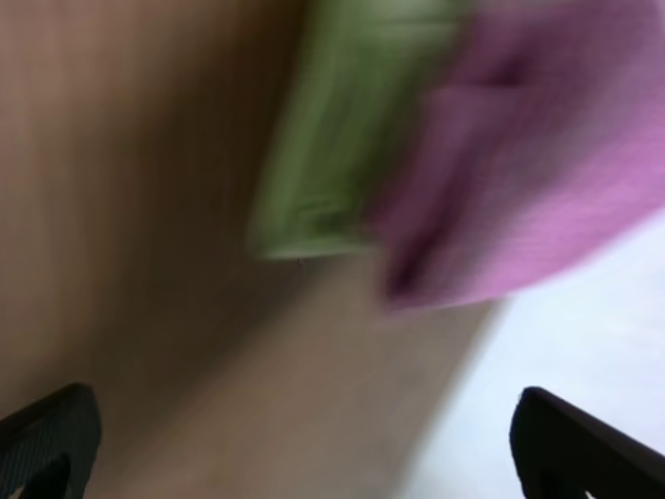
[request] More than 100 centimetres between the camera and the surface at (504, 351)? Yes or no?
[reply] no
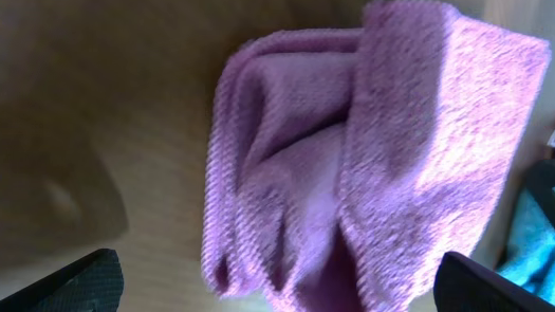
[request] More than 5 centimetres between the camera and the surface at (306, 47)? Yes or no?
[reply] yes
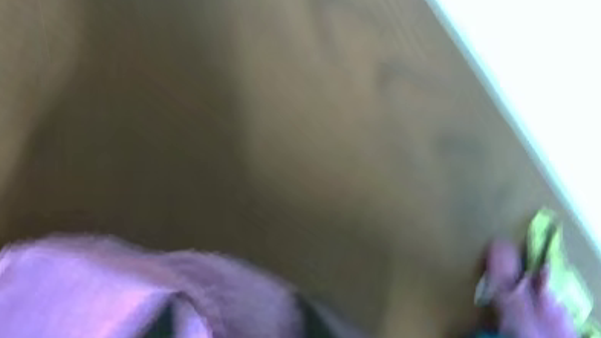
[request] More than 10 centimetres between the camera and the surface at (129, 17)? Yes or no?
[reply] yes
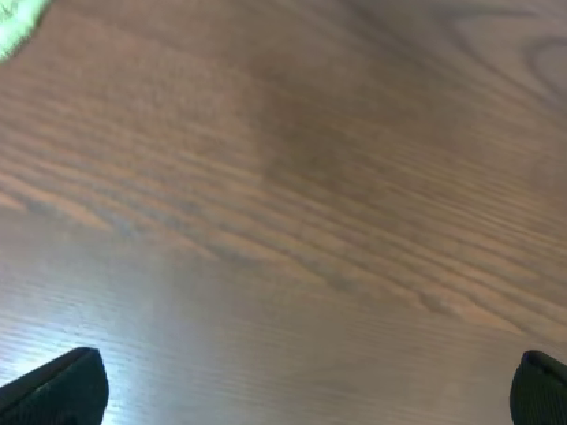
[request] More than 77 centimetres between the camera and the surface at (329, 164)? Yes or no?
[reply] no
